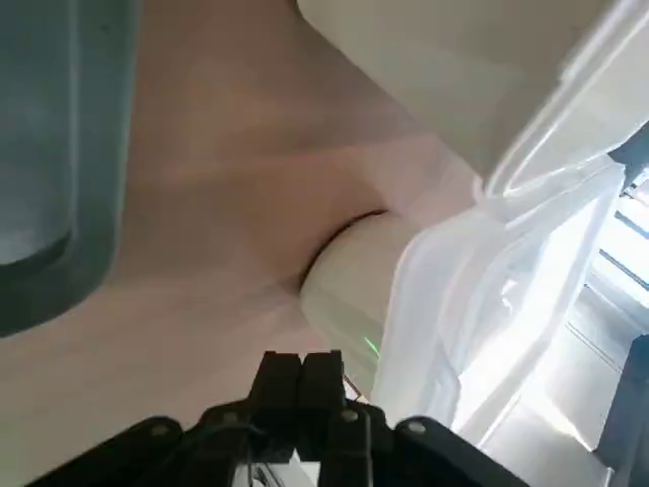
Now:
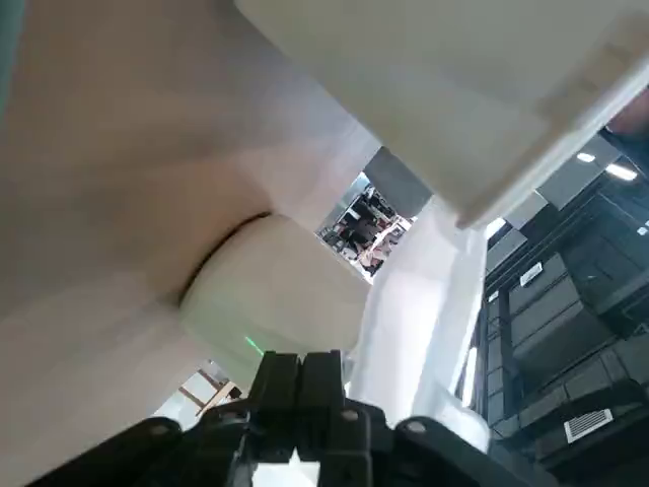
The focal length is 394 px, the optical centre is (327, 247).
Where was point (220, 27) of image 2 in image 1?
[300, 42]
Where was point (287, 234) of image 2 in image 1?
[397, 231]
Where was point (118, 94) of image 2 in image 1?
[221, 103]
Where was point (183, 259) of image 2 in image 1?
[298, 248]
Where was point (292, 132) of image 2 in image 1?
[395, 131]
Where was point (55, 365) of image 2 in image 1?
[198, 325]
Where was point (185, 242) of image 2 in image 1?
[297, 232]
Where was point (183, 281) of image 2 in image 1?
[301, 269]
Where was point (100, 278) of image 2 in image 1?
[226, 254]
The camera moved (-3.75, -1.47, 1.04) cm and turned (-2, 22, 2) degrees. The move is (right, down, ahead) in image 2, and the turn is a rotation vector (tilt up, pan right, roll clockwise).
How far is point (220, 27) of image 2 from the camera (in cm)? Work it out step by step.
Match in image 1: (300, 42)
Lens distortion: small
Without the rotation = (300, 42) rotated by (2, -22, -2) degrees = (124, 3)
Disparity in x = 124 - 220 = -96 px
Pixels from centre = 124 - 327 = -203 px
Depth = (focal length * move right - pixels from centre * move ahead) / disparity = (394 * (-3.75) - (-203) * 1.04) / (-96) = (-1477.5 - (-211.12)) / (-96) = -1266.38 / (-96) = 13.2 cm
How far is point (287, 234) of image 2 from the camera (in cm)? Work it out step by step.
Match in image 1: (397, 231)
Lens distortion: small
Without the rotation = (397, 231) rotated by (2, -22, -2) degrees = (243, 217)
Disparity in x = 243 - 287 = -44 px
Pixels from centre = 243 - 327 = -84 px
Depth = (focal length * move right - pixels from centre * move ahead) / disparity = (394 * (-3.75) - (-84) * 1.04) / (-44) = (-1477.5 - (-87.36)) / (-44) = -1390.14 / (-44) = 31.6 cm
